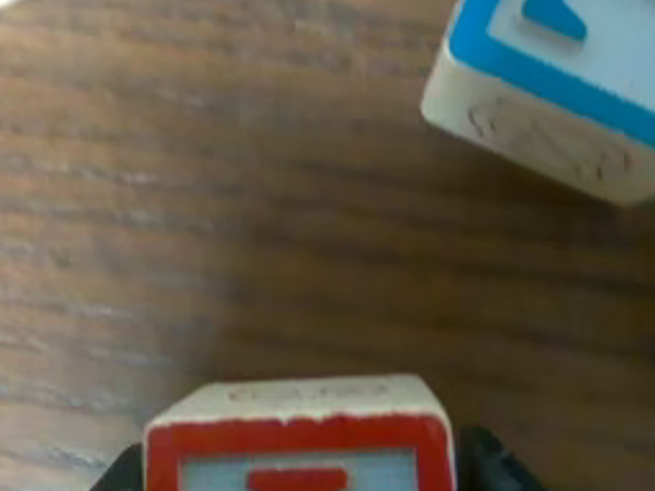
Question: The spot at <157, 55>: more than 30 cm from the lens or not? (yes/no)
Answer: no

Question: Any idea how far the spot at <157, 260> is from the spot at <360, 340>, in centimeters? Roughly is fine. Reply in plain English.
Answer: As the crow flies, the spot at <157, 260> to the spot at <360, 340> is 3 cm.

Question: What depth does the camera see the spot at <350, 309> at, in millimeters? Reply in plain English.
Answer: In this image, the depth of the spot at <350, 309> is roughly 111 mm.

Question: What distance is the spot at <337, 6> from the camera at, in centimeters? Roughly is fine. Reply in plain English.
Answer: Relative to the camera, the spot at <337, 6> sits at a depth of 11 cm.

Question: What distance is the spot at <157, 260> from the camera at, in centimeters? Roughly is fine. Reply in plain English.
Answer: Relative to the camera, the spot at <157, 260> sits at a depth of 11 cm.

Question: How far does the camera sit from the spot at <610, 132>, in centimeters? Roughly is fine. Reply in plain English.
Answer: In this image, the depth of the spot at <610, 132> is roughly 8 cm.

